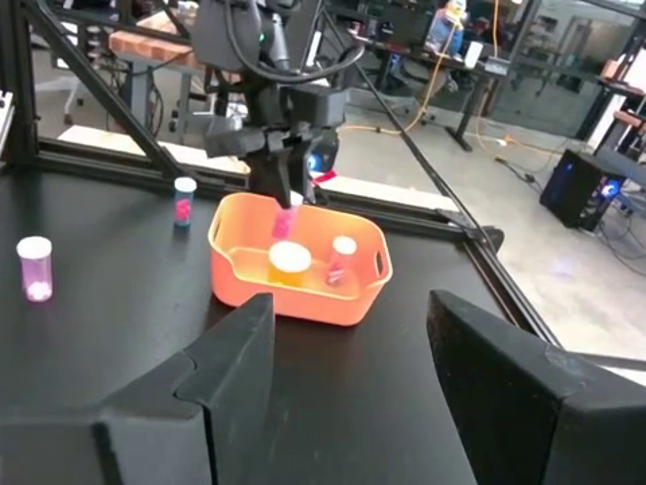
Prompt: i need the depth for pixel (631, 80)
Measure in feet. Round it.
Response: around 12 ft

Prompt: Pixel (572, 287) is how far from the camera (feet)? Round it.
Response: around 8 ft

Prompt: Which is closer to where the photo was taken from, pixel (466, 175) or pixel (216, 131)?
Response: pixel (216, 131)

Prompt: How far back from the lens is pixel (580, 159) (feet)? Round it.
Response: around 10 ft

